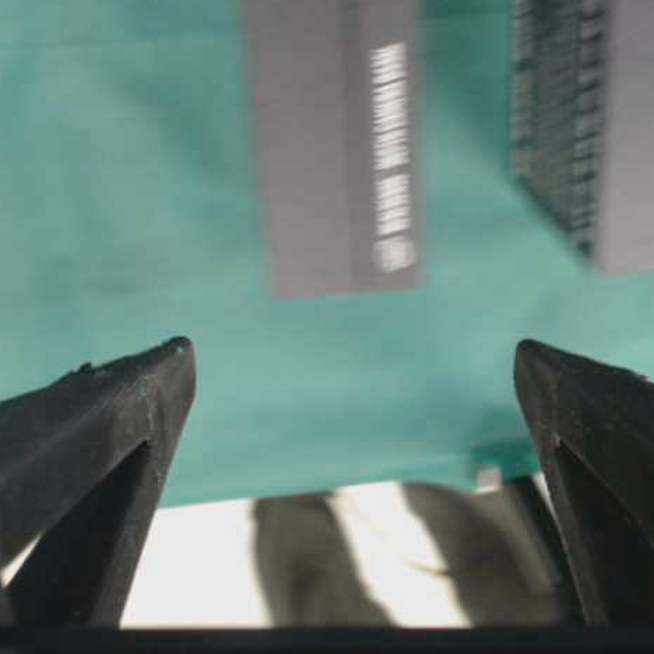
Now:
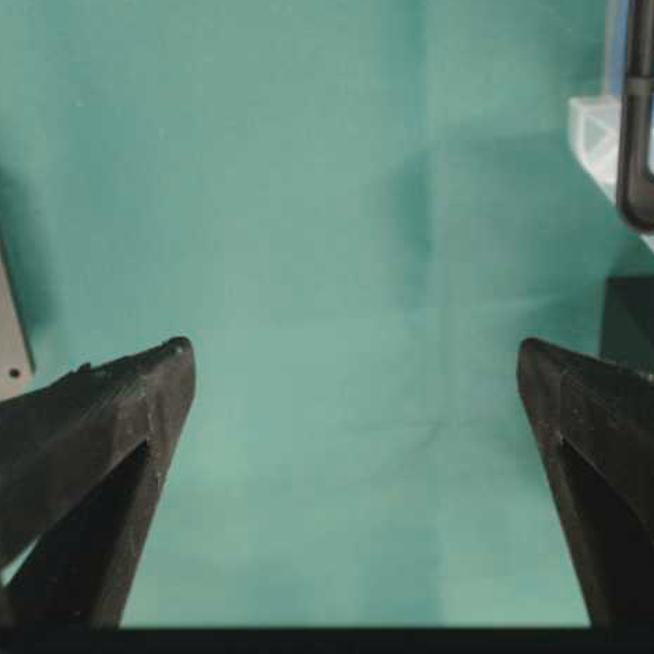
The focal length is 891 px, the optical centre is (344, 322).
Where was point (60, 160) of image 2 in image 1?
out of view
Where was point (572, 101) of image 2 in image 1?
out of view
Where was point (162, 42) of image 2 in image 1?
out of view
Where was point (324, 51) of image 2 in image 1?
out of view
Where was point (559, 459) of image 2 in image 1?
on the gripper
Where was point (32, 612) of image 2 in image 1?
on the gripper
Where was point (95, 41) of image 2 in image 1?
out of view
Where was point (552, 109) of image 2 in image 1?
out of view
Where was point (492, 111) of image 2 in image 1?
out of view
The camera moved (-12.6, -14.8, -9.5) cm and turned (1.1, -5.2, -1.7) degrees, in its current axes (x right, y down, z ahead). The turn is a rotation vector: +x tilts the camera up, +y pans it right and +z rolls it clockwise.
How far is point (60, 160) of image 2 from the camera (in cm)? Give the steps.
Same point in image 1: out of view, so can't triangulate
Estimated depth ≈ 35.9 cm
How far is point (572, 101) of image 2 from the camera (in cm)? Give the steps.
Same point in image 1: out of view, so can't triangulate
Estimated depth ≈ 35.8 cm
